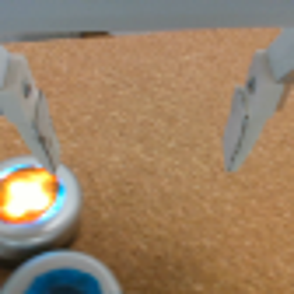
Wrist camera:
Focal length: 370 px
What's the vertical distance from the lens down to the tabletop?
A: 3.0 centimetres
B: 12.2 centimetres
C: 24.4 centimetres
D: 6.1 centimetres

C: 24.4 centimetres

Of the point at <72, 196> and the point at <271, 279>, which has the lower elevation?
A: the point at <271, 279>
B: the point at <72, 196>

A: the point at <271, 279>

